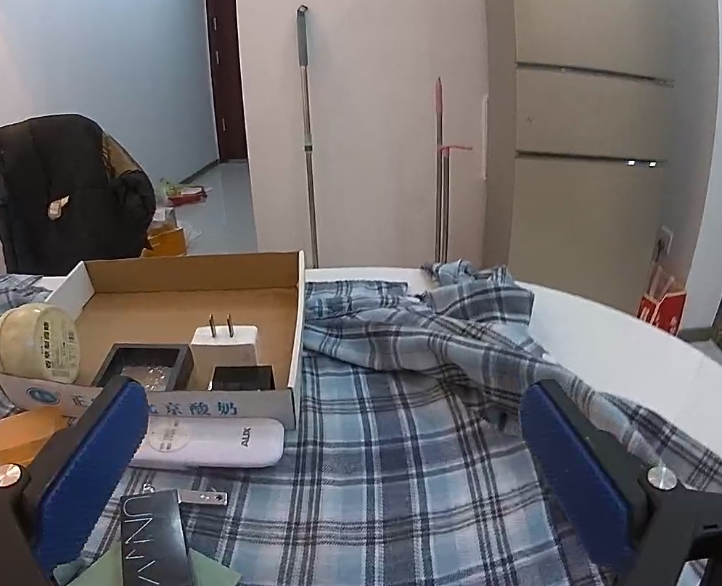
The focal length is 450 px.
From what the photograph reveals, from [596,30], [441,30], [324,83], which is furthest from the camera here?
[324,83]

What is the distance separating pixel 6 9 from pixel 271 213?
1.773 m

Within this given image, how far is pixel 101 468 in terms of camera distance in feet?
0.252

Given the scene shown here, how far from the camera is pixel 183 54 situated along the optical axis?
332.1cm

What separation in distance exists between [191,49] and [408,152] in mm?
3015

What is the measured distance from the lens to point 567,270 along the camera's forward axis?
1290 mm

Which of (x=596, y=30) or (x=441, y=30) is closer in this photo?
(x=596, y=30)

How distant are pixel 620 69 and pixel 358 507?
1.266 m

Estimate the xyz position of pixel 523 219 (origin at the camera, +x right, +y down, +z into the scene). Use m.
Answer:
(0.477, -0.207, 1.231)

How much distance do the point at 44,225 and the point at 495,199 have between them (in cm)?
159.2

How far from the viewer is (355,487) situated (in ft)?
0.793

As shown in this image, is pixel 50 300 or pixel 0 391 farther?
pixel 50 300

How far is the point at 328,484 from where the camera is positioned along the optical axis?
24.4 cm

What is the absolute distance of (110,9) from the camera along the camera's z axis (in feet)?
7.156

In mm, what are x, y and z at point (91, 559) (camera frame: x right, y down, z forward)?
(-142, 151, 179)

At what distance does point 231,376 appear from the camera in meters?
0.285

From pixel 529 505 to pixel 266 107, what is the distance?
166.2 centimetres

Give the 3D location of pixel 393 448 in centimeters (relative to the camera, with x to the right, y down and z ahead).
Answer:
(2.1, 9.8, 26.9)

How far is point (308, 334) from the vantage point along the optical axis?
375mm

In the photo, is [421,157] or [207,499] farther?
[421,157]

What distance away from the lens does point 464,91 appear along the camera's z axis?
1.491 m

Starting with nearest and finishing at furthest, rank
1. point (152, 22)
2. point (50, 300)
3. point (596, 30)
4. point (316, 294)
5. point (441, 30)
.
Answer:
point (50, 300) < point (316, 294) < point (596, 30) < point (441, 30) < point (152, 22)

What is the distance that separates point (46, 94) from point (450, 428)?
257.9 cm
